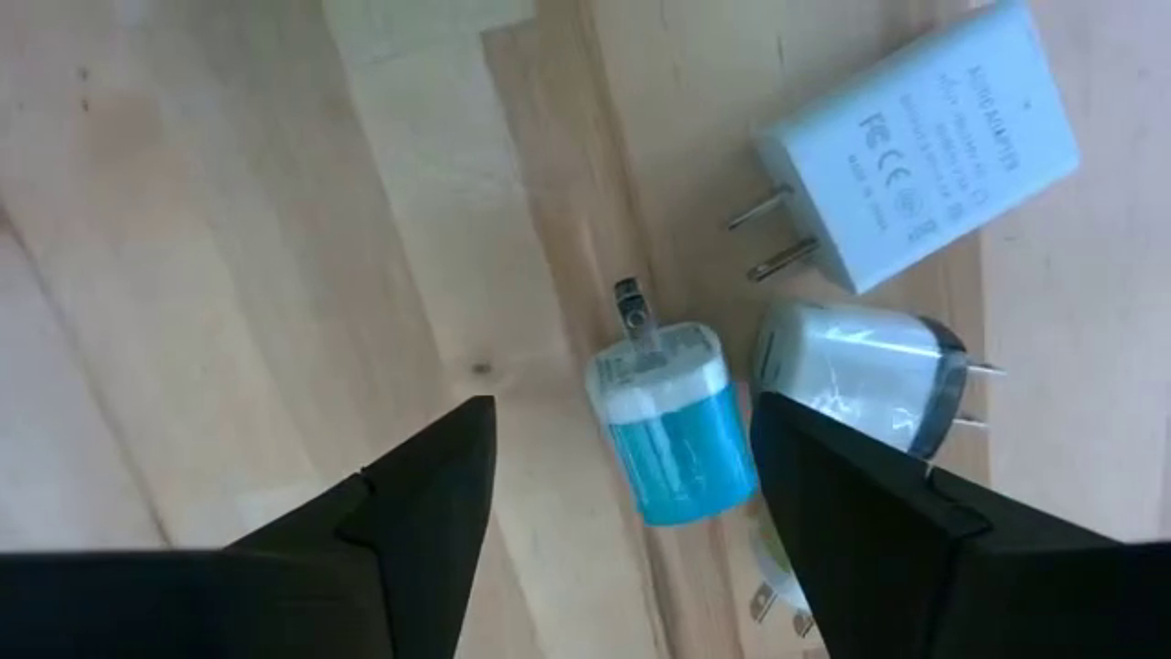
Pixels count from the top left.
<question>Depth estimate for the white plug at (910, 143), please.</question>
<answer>4 inches</answer>
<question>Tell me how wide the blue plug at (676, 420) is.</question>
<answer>1 inch</answer>
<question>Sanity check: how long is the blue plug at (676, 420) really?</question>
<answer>2 inches</answer>
